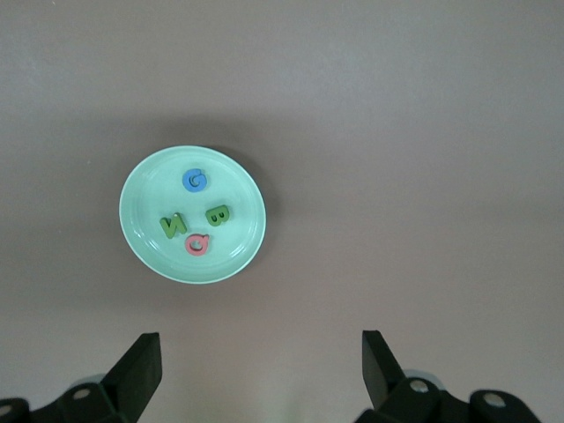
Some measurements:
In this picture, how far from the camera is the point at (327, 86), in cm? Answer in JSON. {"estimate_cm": 43.8}
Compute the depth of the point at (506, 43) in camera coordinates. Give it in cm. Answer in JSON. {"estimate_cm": 42.4}
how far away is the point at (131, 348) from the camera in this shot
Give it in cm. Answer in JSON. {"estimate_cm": 13.1}
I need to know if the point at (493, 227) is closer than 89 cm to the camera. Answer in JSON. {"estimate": true}
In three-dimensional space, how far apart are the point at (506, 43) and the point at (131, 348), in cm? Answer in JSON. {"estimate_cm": 52.0}
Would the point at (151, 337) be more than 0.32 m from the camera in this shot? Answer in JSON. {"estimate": false}
